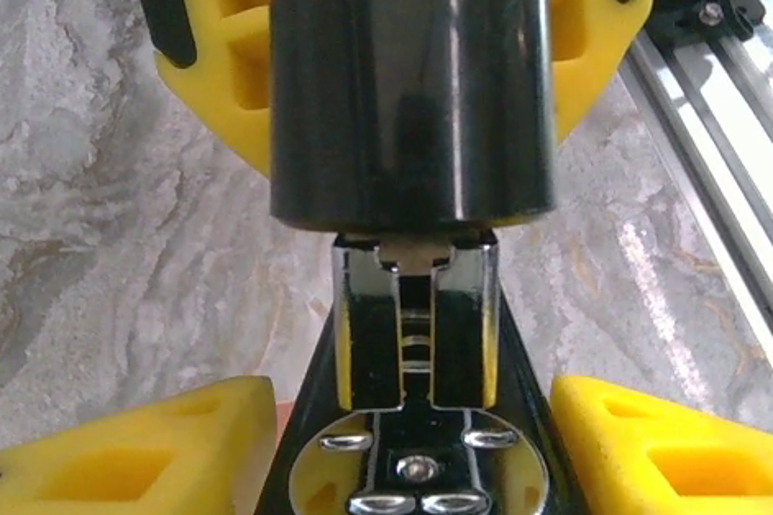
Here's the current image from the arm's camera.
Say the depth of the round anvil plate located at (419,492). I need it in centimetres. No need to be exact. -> 7 cm
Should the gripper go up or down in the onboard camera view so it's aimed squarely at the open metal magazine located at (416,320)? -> up
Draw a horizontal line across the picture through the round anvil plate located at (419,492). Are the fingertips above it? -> yes
